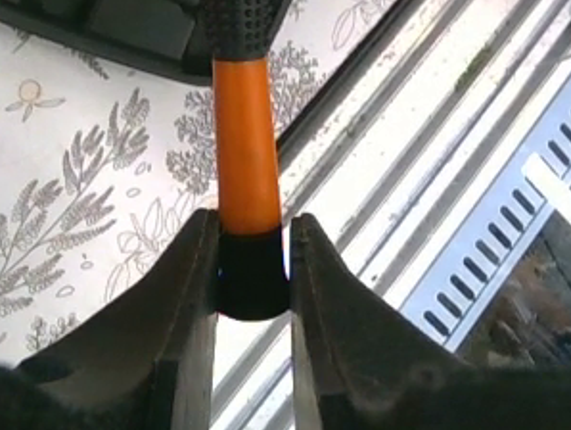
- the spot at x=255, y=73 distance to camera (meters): 0.125
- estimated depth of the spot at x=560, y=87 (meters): 0.383
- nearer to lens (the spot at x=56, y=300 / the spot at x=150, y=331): spot at x=150, y=331
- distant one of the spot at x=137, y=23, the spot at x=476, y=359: spot at x=476, y=359
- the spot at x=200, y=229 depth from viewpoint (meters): 0.129
